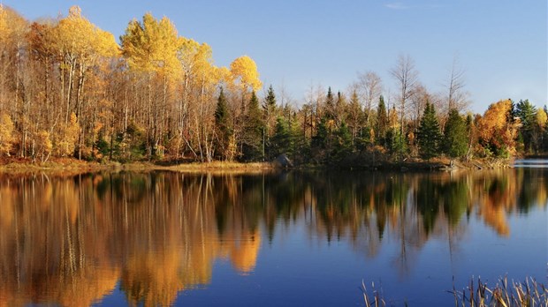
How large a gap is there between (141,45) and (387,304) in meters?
45.8

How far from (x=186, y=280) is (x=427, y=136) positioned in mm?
41460

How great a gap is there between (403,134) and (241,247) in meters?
40.1

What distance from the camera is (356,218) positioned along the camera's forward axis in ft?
57.1

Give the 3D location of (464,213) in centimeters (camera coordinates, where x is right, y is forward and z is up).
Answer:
(755, 1855, -237)

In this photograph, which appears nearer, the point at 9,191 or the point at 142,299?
the point at 142,299

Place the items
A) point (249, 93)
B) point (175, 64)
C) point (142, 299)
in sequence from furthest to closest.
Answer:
point (249, 93) > point (175, 64) > point (142, 299)

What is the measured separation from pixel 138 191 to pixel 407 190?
1535 cm

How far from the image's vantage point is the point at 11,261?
11164mm

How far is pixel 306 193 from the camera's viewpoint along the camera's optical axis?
85.1 feet

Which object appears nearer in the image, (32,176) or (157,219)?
(157,219)

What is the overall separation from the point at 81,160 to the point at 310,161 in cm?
2348

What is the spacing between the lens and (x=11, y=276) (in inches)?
392

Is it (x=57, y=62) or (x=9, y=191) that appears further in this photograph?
(x=57, y=62)

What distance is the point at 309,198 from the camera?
78.2ft

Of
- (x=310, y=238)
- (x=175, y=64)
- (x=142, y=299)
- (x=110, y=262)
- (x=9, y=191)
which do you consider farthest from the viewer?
(x=175, y=64)

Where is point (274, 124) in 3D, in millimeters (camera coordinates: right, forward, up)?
(52, 55312, 3397)

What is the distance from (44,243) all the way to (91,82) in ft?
125

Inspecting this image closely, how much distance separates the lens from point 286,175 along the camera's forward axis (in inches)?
1622

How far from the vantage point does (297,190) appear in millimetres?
28016

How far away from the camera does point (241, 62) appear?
63.9m

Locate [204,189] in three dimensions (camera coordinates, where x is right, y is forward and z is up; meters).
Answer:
(-4.16, 28.05, -2.15)

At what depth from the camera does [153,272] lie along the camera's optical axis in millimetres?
10273
